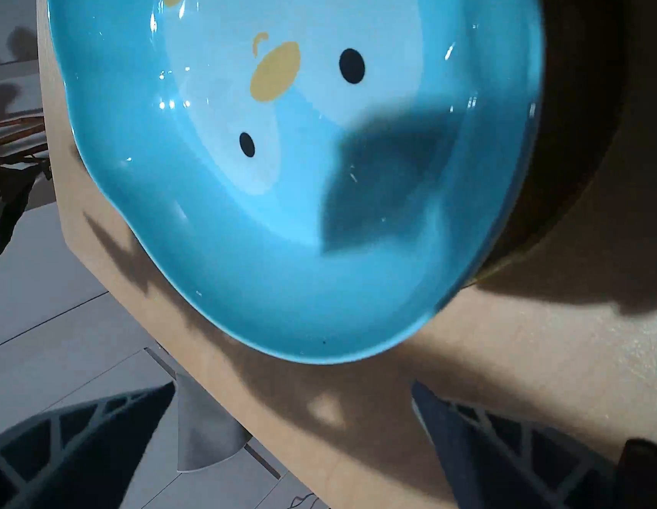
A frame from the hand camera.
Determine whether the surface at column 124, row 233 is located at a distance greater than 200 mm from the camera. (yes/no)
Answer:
Yes.
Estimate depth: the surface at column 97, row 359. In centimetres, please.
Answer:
193 cm.
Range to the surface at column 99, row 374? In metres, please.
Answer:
1.92 m.
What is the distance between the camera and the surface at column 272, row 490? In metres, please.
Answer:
1.89 m.
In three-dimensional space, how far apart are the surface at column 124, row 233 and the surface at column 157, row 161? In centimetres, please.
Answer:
17 cm.
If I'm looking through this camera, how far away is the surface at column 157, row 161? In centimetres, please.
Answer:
21 cm.
